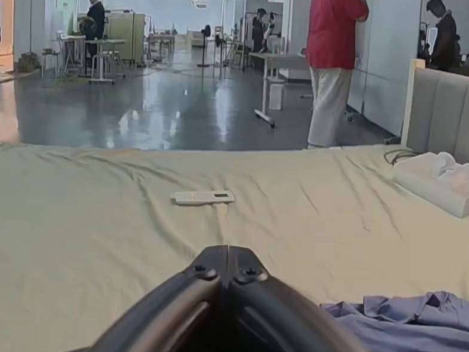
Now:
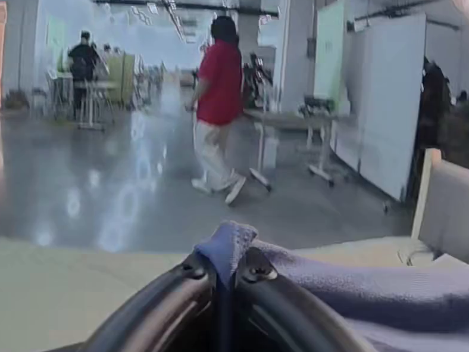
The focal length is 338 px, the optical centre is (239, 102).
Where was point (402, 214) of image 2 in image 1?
hidden
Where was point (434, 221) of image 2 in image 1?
[419, 126]
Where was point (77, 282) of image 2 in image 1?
[74, 170]
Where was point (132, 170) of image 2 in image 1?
[141, 117]
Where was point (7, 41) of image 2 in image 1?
[17, 9]
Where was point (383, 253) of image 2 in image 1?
[369, 156]
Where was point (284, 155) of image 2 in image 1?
[290, 100]
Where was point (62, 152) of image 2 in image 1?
[75, 108]
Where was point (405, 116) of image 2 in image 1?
[405, 56]
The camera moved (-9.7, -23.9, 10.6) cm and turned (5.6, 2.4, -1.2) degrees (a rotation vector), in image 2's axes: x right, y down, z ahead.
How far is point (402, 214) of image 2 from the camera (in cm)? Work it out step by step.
Same point in image 1: hidden, so can't triangulate
Estimated depth ≈ 271.1 cm
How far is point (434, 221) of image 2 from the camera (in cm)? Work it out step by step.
Same point in image 1: (419, 126)
Lens distortion: too large to triangulate
Estimated depth ≈ 117.9 cm
